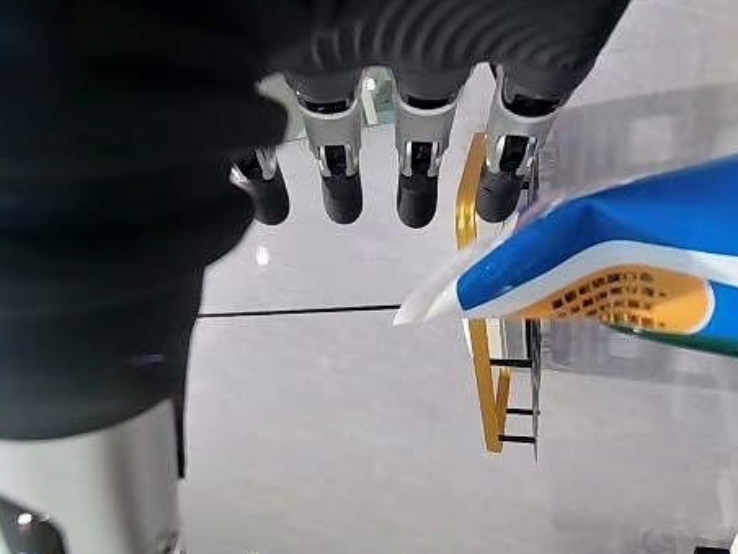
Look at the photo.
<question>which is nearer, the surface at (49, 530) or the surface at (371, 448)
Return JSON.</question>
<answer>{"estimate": "surface at (49, 530)"}</answer>
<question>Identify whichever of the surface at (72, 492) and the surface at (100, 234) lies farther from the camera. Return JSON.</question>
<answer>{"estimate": "surface at (72, 492)"}</answer>
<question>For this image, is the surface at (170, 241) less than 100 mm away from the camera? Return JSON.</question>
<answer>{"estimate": true}</answer>
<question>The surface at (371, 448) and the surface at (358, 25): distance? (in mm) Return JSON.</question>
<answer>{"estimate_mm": 830}</answer>
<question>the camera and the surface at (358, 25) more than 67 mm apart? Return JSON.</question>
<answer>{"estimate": true}</answer>
